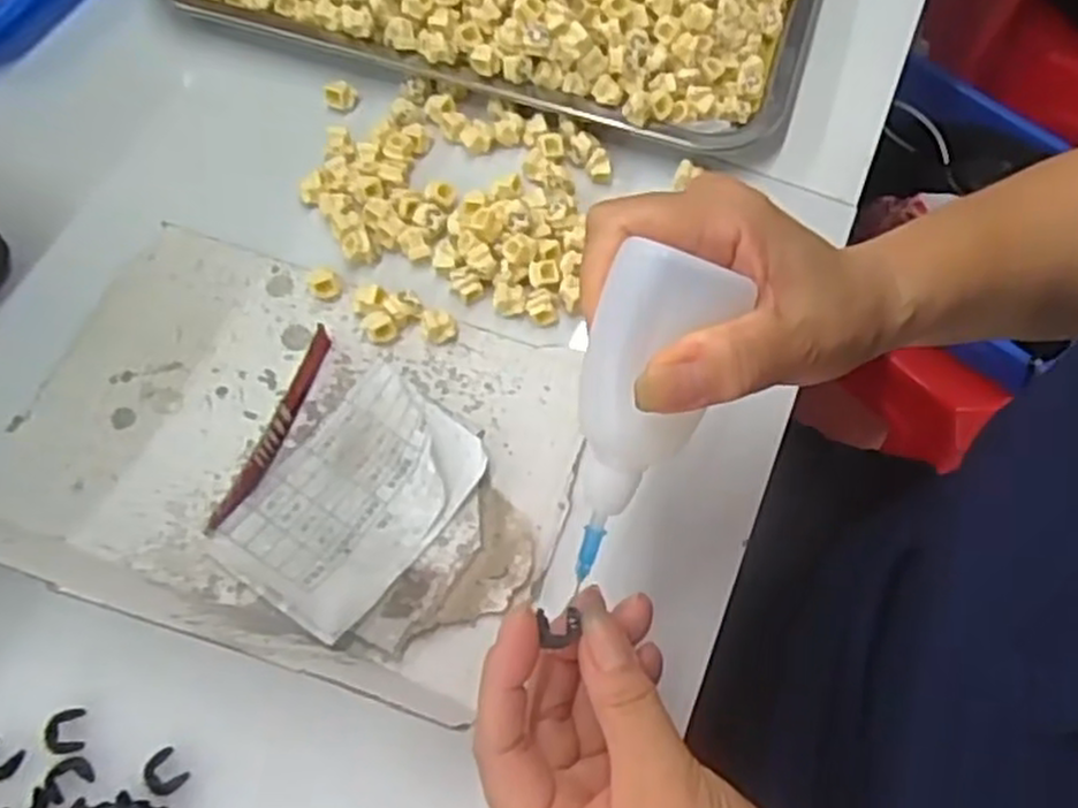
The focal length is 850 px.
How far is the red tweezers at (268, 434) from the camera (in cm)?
36.7
